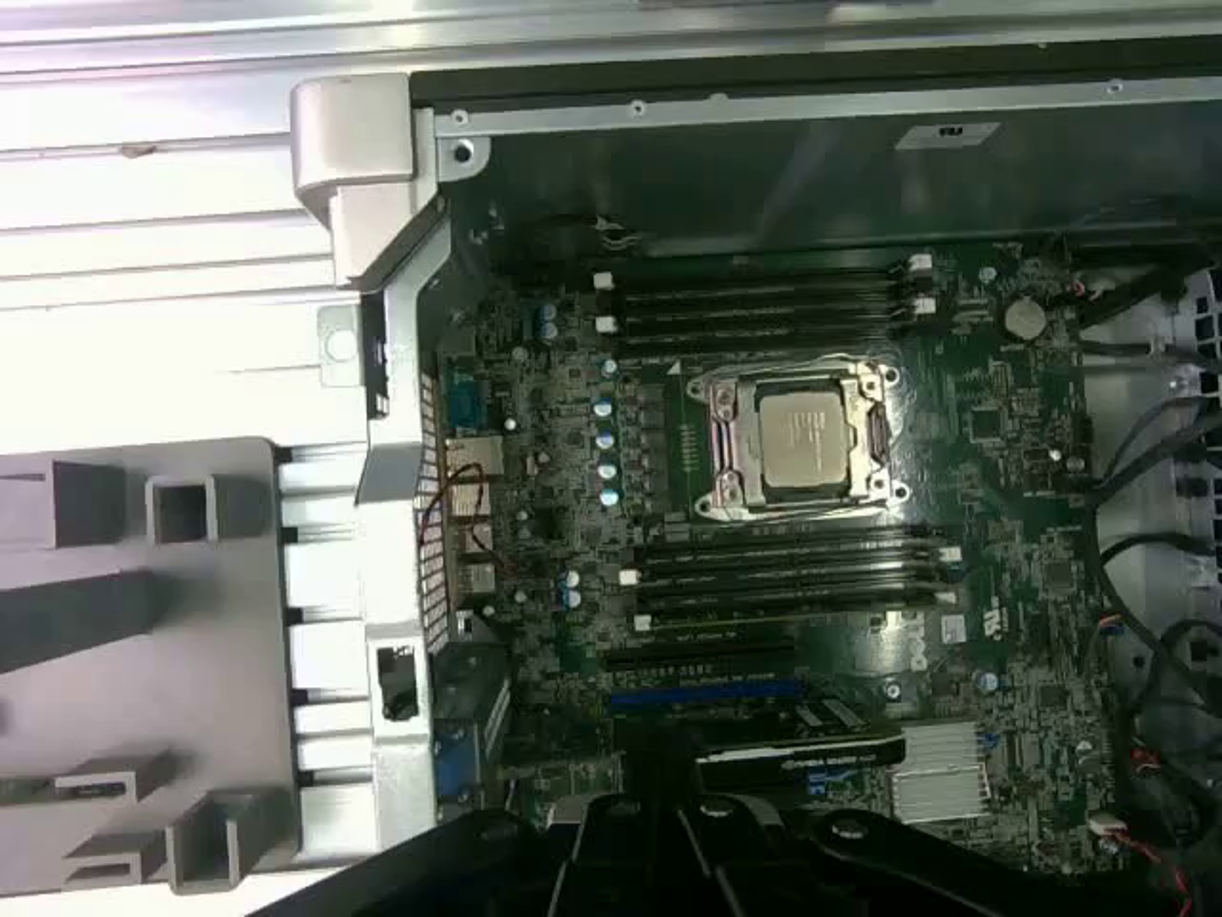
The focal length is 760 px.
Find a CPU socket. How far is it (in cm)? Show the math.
Pixel: (799, 442)
Endpoints: (712, 444), (887, 433)
Size in pixels = sqrt((887 - 712)^2 + (444 - 433)^2) = 175 px
Physical size ≈ 8.3 cm
Depth = focal length * physical size / size in pixels = 760 * 8.3 / 175 = 36.0 cm
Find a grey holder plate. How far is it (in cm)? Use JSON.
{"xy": [115, 631], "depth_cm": 33.7}
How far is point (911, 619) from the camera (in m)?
0.36
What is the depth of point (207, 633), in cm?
36.2
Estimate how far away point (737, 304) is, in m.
0.36
